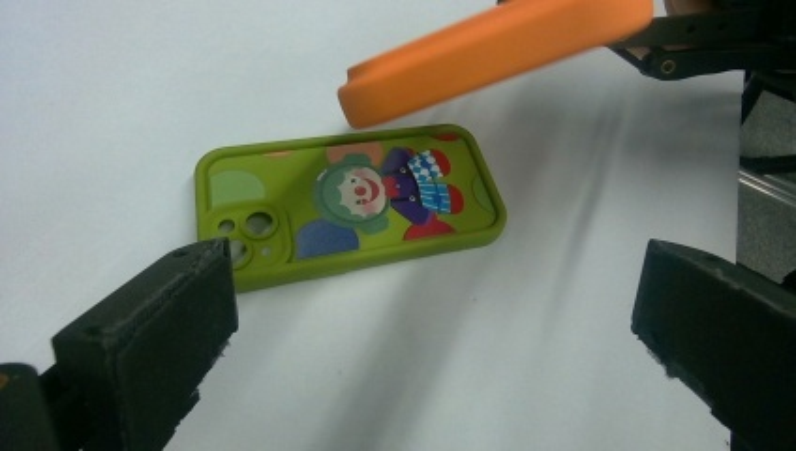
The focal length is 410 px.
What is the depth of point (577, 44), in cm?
8.4
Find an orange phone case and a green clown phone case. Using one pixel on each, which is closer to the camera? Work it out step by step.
Orange phone case: at (526, 32), depth ≈ 8.5 cm
Green clown phone case: at (327, 205), depth ≈ 20.2 cm
Comparison: 8.5 < 20.2
Closer: orange phone case
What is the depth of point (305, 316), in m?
0.18
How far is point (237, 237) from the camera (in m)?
0.19
